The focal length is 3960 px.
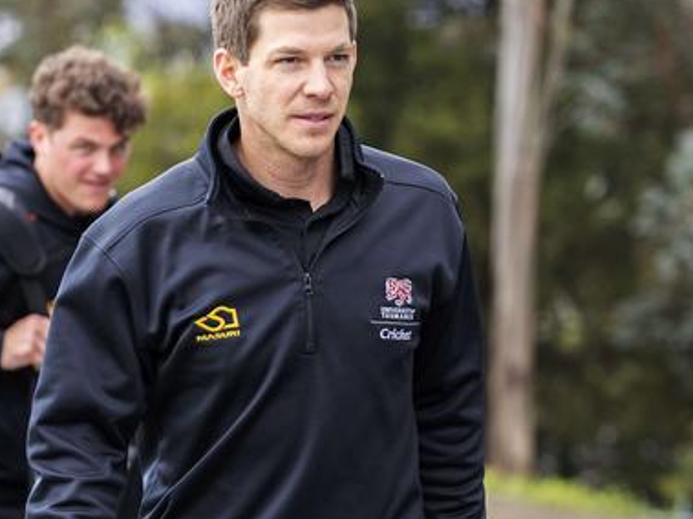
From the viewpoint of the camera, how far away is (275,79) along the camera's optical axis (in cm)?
591

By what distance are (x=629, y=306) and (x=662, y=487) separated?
4.18 m

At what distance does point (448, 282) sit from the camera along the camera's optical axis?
6.29 metres

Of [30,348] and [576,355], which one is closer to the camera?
[30,348]

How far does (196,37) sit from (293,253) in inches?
2340

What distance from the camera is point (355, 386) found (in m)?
5.93

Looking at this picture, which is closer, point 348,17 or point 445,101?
point 348,17

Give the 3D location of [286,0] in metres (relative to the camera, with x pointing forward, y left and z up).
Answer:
(5.83, 0.09, 0.38)

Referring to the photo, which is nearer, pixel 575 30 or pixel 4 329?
pixel 4 329

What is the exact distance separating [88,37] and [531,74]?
14713 millimetres

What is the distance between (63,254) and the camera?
8702 millimetres

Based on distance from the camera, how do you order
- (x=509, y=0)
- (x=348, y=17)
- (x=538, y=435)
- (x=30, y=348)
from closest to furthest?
(x=348, y=17) → (x=30, y=348) → (x=509, y=0) → (x=538, y=435)

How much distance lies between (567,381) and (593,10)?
6.79 metres

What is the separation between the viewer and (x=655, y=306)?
189ft

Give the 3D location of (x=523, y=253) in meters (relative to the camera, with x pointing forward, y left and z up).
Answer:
(53.16, -2.38, 0.09)

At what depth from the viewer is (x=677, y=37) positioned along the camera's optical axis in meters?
58.6

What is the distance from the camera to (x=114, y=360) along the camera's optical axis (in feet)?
19.8

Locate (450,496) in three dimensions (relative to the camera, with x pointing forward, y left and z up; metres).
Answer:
(6.37, -0.17, -0.38)

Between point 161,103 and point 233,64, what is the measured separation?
5369cm

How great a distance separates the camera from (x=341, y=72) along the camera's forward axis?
5964mm

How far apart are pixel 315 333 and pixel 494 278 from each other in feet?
163

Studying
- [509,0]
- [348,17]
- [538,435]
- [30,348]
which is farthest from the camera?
[538,435]

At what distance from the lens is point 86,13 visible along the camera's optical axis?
6553 cm
